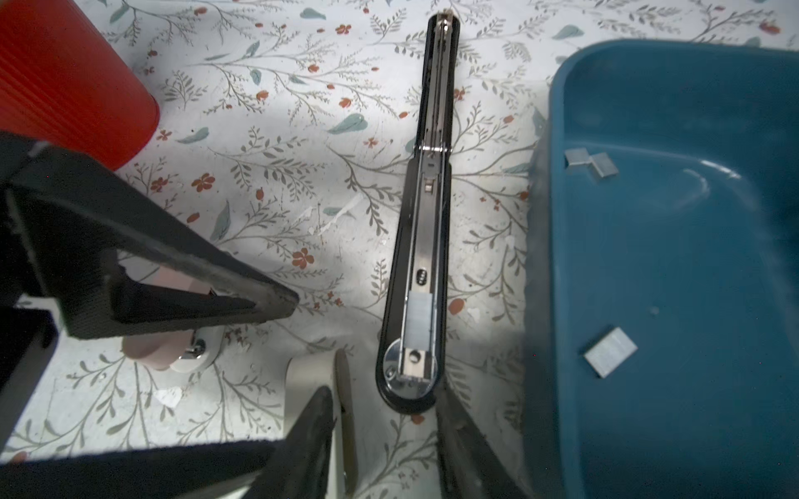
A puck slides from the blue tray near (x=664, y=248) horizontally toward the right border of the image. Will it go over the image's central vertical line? no
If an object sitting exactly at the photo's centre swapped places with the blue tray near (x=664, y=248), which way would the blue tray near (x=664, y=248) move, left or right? left
